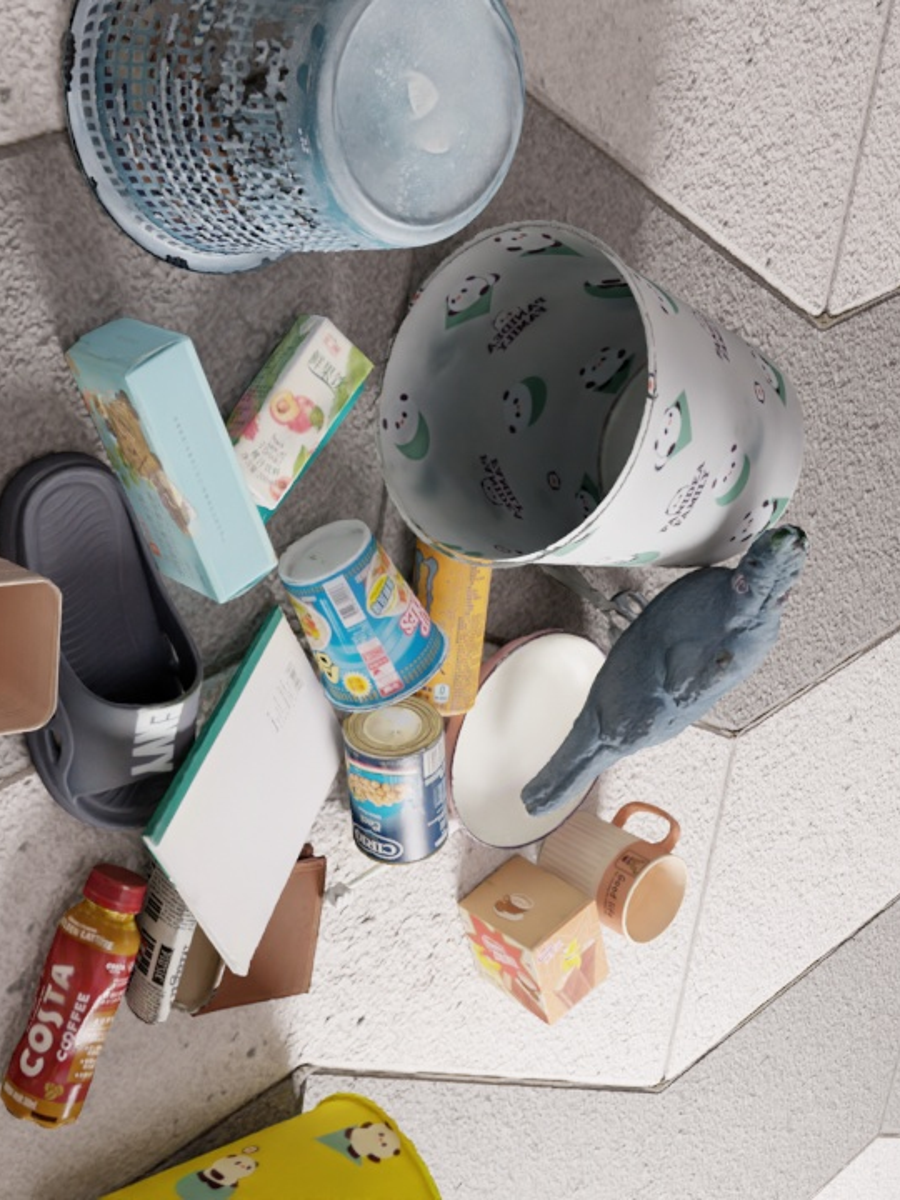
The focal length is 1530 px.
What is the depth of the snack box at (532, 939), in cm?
131.2
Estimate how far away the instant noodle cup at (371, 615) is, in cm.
107.4
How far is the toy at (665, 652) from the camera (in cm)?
116.2
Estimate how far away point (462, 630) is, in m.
1.124
